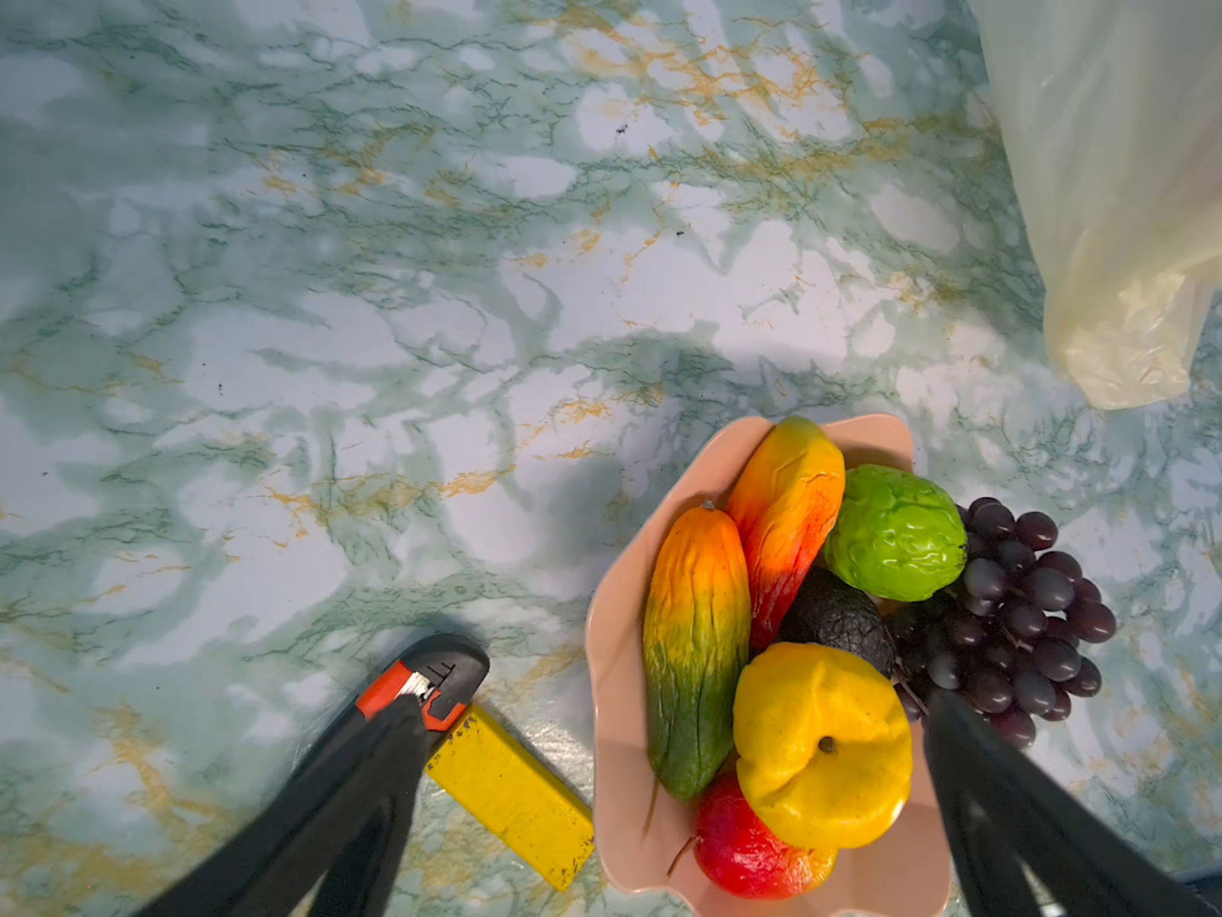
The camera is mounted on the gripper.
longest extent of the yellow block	9.0 cm.
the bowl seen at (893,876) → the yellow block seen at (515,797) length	20.0 cm.
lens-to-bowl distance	27.0 cm.
